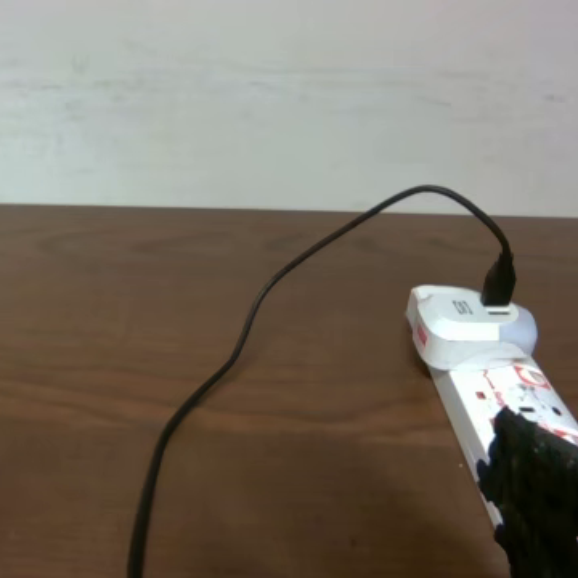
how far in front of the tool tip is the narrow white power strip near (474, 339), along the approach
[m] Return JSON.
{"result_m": 0.202}
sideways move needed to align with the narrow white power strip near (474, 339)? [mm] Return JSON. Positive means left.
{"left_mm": -155}
